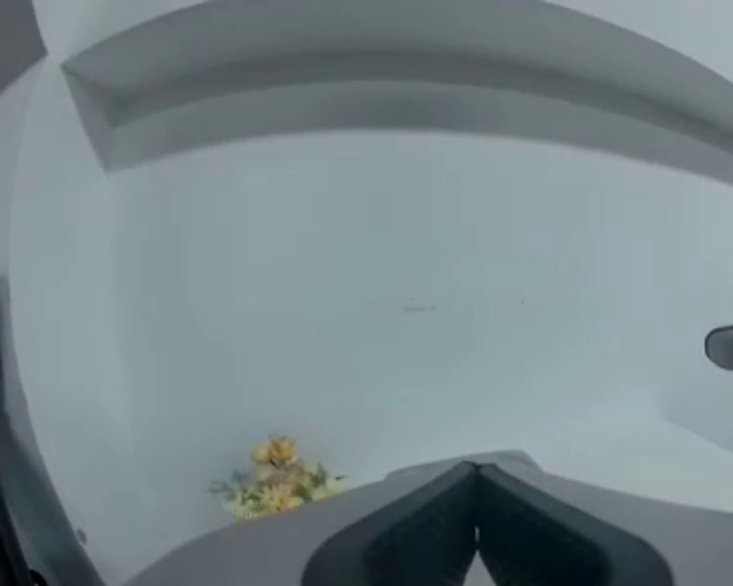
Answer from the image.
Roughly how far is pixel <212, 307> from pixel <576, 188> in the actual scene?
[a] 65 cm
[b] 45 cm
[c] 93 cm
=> [a]
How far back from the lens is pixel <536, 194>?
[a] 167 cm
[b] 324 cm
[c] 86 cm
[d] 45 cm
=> [d]
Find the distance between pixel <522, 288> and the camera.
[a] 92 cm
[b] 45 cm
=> [b]
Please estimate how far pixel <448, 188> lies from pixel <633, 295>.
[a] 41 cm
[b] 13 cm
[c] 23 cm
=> [a]
